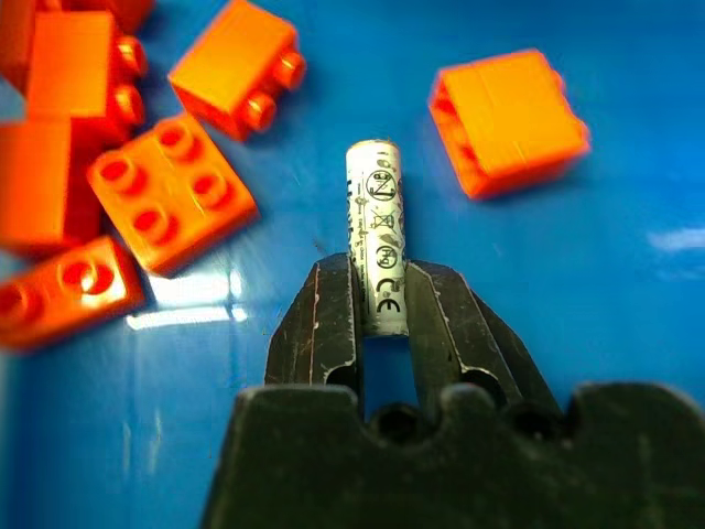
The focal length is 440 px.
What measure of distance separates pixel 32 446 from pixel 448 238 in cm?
11.0

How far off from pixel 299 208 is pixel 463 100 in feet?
0.16

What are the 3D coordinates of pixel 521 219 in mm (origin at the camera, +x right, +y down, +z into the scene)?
(48, -12, 118)

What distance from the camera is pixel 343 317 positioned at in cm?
8.1

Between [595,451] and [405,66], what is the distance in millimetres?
117

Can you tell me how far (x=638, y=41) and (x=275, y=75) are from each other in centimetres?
11.8

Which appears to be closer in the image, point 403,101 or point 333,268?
point 333,268

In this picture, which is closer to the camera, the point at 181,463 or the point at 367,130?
the point at 181,463

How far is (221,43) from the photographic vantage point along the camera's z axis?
11.3cm

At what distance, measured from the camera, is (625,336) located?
111 millimetres

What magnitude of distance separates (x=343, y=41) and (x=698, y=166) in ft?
0.37

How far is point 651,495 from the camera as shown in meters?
0.04

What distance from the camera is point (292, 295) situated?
0.11 metres

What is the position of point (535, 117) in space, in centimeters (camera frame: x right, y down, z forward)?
(4.6, -3.6, 10.6)

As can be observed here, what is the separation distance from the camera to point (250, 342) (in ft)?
0.35

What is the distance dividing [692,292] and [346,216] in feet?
0.31

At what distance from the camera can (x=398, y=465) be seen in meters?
0.05

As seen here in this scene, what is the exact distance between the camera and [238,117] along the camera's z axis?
111 mm

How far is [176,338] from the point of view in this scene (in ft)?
0.35

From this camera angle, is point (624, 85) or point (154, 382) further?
point (624, 85)

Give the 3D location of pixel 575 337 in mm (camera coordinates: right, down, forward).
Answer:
(58, 19, 110)
